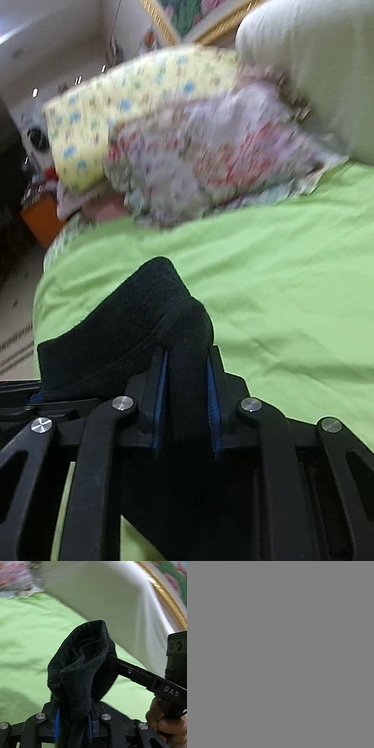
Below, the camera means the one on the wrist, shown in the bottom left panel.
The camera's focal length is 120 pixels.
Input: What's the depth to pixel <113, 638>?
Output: 0.636 meters
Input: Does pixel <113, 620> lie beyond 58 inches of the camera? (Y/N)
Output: N
